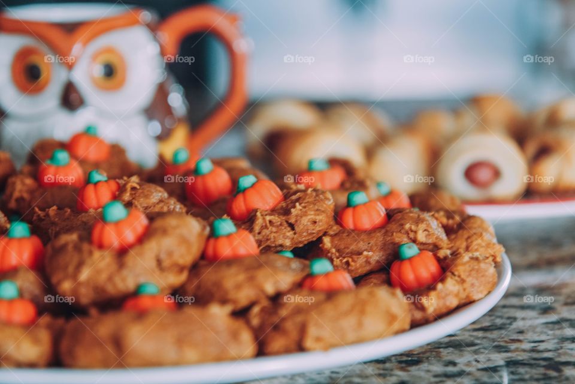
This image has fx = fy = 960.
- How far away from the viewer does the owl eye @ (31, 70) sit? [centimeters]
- The camera is 44.0 centimeters from the owl eye @ (31, 70).
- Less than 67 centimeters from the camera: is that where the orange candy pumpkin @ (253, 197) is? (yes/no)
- Yes.
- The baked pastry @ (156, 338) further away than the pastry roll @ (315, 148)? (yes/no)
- No.
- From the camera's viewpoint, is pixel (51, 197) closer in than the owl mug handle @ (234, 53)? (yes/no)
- Yes.
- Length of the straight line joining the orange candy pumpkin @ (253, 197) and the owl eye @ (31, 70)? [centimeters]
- roughly 14.8 centimeters
